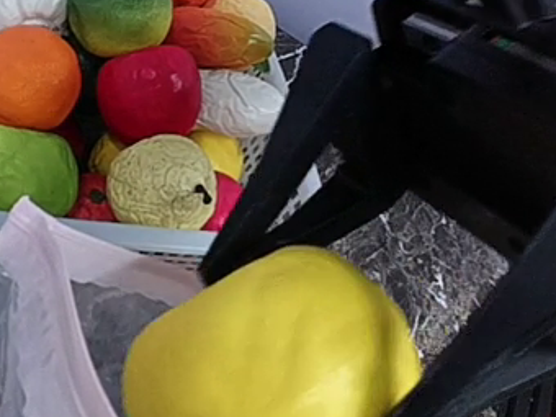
Input: Who's farther from the camera here, pixel (205, 208) or pixel (550, 350)?
Output: pixel (205, 208)
Input: Who's farther from the camera here, pixel (231, 76) or the lemon at pixel (270, 385)?
Output: pixel (231, 76)
Input: Compare the depth of pixel (100, 136) and pixel (213, 334). Which is farther?
Output: pixel (100, 136)
Input: Check if pixel (190, 126) is closer to camera than pixel (368, 345).
Output: no
Input: Length of the straight line joining pixel (550, 350) and pixel (368, 345), in mm? Just the number.
Output: 51
Input: In three-dimensional space, how far apart are pixel (231, 76) and the lemon at pixel (270, 385), in mm? Just the number.
Output: 351
